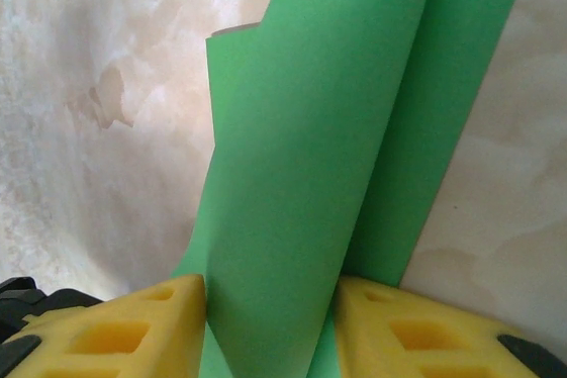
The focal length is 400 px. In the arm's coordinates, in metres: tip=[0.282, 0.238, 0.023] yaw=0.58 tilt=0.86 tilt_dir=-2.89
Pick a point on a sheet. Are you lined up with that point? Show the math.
Sheet: pixel (320, 120)
Going straight down, the gripper lands at: (272, 295)
Offset right in the picture ≈ 0.014 m
Offset up in the picture ≈ 0.043 m
Picture right, in the arm's axes = (cos(yaw), sin(yaw)) = (cos(0.58), sin(0.58)) = (0.836, 0.548)
Picture up, in the arm's axes = (-sin(yaw), cos(yaw)) = (-0.548, 0.836)
Move = offset right × picture right + offset up × picture up = 0.014 × (0.836, 0.548) + 0.043 × (-0.548, 0.836) = (-0.012, 0.044) m
Goal = tip + move = (0.282, 0.238) + (-0.012, 0.044) = (0.270, 0.282) m
Distance to move = √((-0.012)² + 0.044²) = 0.046 m
Lined up (within 0.02 m)? 0.046 ≥ 0.02, so no
